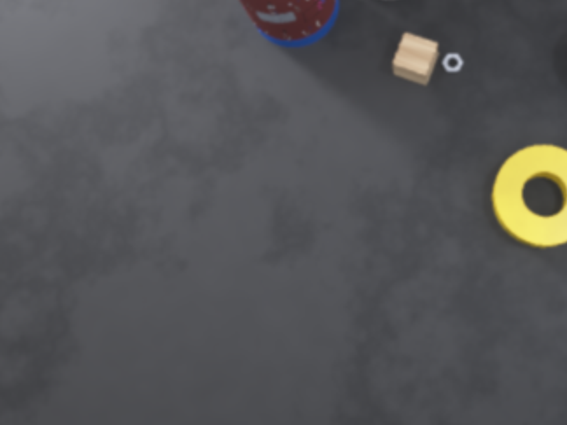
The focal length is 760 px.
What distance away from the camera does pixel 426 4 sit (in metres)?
0.558

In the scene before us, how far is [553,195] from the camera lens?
521 millimetres

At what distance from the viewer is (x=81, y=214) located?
588 millimetres

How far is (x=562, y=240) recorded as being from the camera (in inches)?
19.58

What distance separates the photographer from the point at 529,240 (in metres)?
0.502
